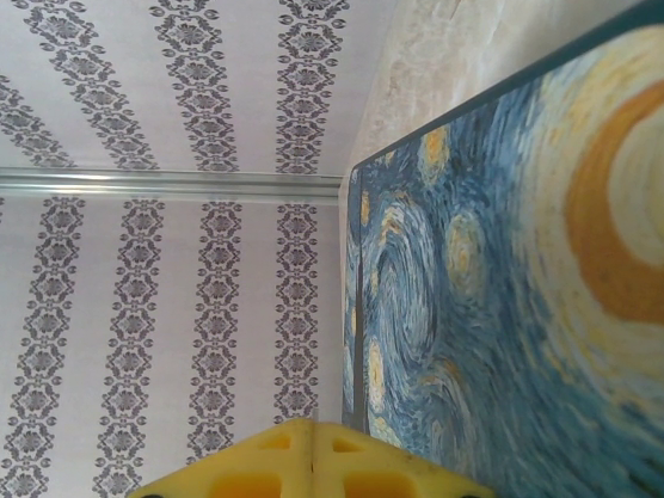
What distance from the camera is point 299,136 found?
0.714 meters

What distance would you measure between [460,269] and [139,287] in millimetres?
773

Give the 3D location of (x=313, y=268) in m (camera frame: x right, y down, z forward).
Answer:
(-0.033, 0.034, 0.816)

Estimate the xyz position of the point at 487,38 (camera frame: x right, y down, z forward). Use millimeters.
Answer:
(79, -107, 244)

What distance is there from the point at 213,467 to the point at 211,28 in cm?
52.6

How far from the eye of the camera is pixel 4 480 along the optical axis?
657 millimetres

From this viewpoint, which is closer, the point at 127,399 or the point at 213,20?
the point at 213,20

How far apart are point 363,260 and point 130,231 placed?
2.456 ft

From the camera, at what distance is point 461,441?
7.7 centimetres

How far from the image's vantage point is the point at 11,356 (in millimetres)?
711

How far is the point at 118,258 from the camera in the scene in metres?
0.781

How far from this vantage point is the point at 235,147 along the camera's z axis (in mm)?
740

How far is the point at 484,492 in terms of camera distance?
0.064 m

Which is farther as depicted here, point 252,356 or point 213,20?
point 252,356

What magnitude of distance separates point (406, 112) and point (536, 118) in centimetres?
34.6

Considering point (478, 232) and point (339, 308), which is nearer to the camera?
point (478, 232)

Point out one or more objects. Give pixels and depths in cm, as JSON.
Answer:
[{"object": "painted lid", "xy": [528, 297], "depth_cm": 6.1}]

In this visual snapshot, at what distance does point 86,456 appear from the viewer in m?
0.681
